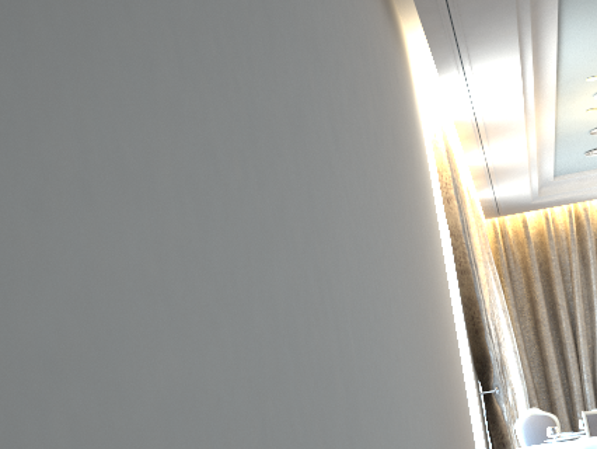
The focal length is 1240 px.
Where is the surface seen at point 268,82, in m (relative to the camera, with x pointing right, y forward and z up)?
(-0.09, 3.69, 0.42)

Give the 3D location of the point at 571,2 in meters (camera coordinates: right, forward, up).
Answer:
(2.15, 10.05, 1.75)

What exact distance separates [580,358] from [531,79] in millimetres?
7428

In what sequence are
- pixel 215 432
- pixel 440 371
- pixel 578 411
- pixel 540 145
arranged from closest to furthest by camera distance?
pixel 215 432 < pixel 440 371 < pixel 540 145 < pixel 578 411

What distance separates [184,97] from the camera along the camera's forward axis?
264 cm

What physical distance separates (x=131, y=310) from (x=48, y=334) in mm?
373

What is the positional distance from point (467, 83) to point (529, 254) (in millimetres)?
7506

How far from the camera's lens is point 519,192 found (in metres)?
16.6

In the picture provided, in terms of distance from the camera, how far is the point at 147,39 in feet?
7.99

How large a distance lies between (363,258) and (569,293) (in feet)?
44.6

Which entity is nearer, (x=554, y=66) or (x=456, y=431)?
(x=456, y=431)

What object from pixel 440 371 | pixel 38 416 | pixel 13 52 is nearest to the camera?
pixel 38 416

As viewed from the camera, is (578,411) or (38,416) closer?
(38,416)

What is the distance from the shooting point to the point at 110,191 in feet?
6.66

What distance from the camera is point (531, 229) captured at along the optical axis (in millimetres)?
18466

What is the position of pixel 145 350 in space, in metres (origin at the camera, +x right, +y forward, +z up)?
(-0.26, 2.05, -0.21)

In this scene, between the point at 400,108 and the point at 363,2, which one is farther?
the point at 400,108

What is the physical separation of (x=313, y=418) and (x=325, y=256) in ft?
2.85

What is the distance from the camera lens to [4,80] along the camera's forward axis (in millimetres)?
1673

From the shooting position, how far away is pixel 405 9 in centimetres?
1032

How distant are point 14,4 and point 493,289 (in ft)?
49.9

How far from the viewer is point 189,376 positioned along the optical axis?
2288 millimetres

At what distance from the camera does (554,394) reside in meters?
17.8
